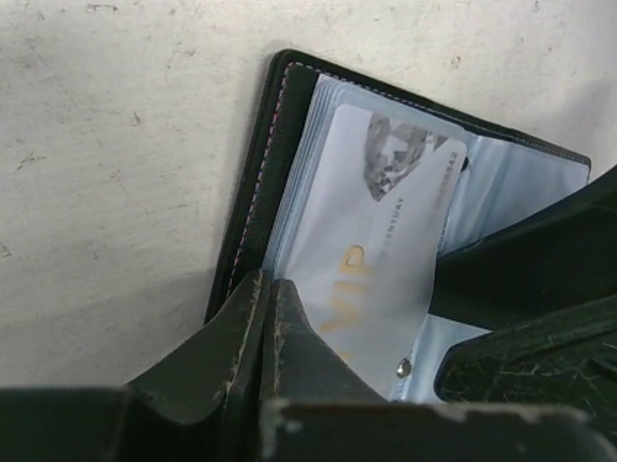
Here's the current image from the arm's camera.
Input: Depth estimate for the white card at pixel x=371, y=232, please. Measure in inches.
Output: The camera is 6.5 inches from the white card at pixel x=371, y=232.
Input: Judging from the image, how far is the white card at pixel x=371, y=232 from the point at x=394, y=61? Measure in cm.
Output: It comes to 5.1 centimeters.
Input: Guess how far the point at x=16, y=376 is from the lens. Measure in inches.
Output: Maybe 5.0 inches.
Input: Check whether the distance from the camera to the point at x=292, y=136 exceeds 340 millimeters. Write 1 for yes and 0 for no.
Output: 0
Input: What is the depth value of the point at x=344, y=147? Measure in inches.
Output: The camera is 6.0 inches from the point at x=344, y=147.
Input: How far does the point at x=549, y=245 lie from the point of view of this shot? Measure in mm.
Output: That's 184 millimeters.
